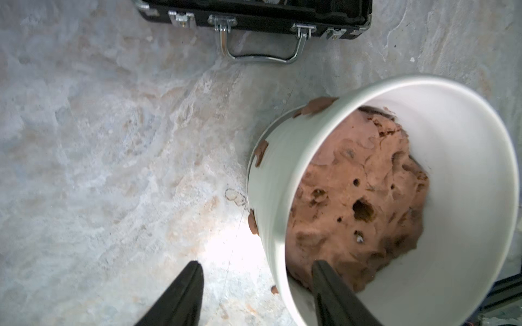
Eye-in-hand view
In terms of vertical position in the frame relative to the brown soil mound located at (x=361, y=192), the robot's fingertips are further down.
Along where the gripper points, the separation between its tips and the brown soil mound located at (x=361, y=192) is 9 centimetres.
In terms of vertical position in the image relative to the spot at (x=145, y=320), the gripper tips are further up.
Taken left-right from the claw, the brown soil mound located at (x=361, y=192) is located 10 centimetres to the right.
